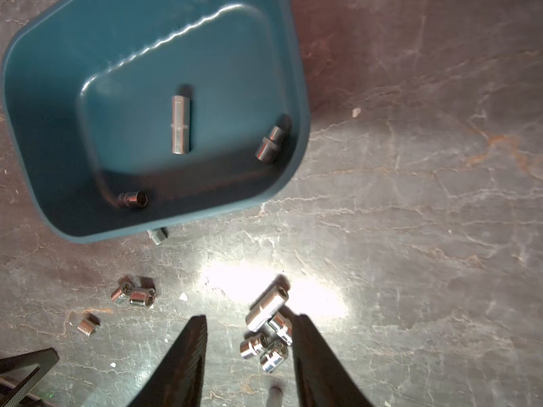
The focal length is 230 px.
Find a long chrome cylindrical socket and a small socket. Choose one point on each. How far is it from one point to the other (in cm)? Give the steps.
Long chrome cylindrical socket: at (264, 310), depth: about 21.6 cm
Small socket: at (142, 295), depth: about 25.4 cm
Offset in the image plane: about 13.2 cm
Depth offset = 25.4 - 21.6 = 3.8 cm
Total distance = sqrt(offset in the image plane^2 + depth offset^2) = sqrt(13.2^2 + 3.8^2) = 13.7 cm
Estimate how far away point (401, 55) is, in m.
0.168
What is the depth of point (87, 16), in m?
0.175
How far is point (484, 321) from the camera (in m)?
0.181
